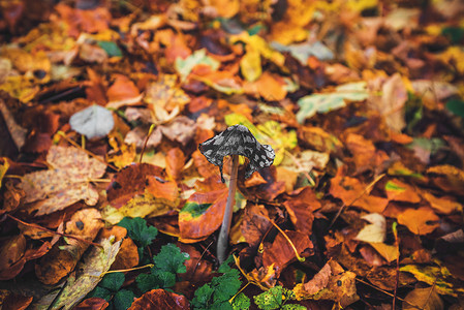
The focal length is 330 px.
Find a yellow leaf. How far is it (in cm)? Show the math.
Location: (251, 64)
Endpoints: (251, 45), (251, 81)
Span in the image = 81 - 45 = 36 px
True span: about 4.6 cm
Distance = focal length * true span / span in the image = 330 * 4.6 / 36 = 42.2 cm
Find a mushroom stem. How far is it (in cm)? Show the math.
Location: (227, 212)
Endpoints: (220, 262), (237, 155)
Span in the image = sqrt((237 - 220)^2 + (262 - 155)^2) = 108 px
True span: about 9.1 cm
Distance = focal length * true span / span in the image = 330 * 9.1 / 108 = 27.8 cm
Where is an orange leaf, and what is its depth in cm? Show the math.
Location: (356, 194)
Endpoints: (331, 181), (383, 209)
Span in the image = sqrt((383 - 331)^2 + (209 - 181)^2) = 59 px
True span: about 6.0 cm
Distance = focal length * true span / span in the image = 330 * 6.0 / 59 = 33.6 cm
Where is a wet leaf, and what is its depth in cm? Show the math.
Location: (63, 181)
Endpoints: (25, 200), (100, 161)
Span in the image = sqrt((100 - 25)^2 + (200 - 161)^2) = 85 px
True span: about 8.0 cm
Distance = focal length * true span / span in the image = 330 * 8.0 / 85 = 31.1 cm
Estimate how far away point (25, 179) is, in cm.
31.0
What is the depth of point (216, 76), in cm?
40.5
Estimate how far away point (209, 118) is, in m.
0.37
